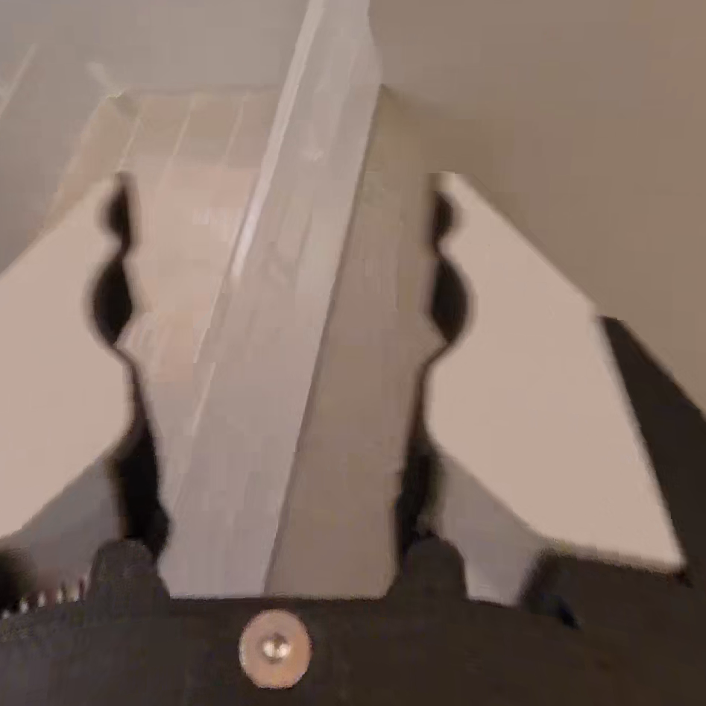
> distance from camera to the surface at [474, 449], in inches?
3.0 inches
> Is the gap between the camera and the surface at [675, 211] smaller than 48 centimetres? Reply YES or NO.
YES
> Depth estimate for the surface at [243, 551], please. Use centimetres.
21.3 centimetres
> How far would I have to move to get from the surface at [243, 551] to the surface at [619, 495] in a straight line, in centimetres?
16.1 centimetres
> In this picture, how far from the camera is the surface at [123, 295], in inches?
4.0 inches
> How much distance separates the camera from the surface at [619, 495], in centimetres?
7.4 centimetres
